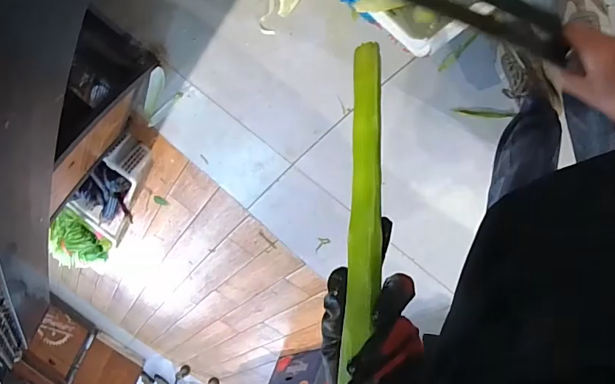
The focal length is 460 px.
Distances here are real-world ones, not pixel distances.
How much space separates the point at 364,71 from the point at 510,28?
0.447 ft

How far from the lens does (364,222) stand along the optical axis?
12.75 inches

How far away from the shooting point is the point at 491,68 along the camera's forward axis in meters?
0.934

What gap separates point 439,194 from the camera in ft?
4.038

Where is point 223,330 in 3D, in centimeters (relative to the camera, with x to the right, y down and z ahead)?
(-51.7, 78.1, 255.6)

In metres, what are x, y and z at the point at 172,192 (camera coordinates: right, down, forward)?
(-0.540, -0.012, 1.760)

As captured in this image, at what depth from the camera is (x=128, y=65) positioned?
127.3 cm

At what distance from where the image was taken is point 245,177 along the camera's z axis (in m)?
1.558

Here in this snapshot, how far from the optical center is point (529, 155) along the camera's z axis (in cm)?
71.9

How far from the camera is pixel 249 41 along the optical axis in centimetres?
115.2

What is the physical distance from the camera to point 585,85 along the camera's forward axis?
0.332 metres

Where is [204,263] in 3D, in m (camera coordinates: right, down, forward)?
(-0.479, 0.308, 2.045)

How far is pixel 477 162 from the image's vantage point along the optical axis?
112.4cm
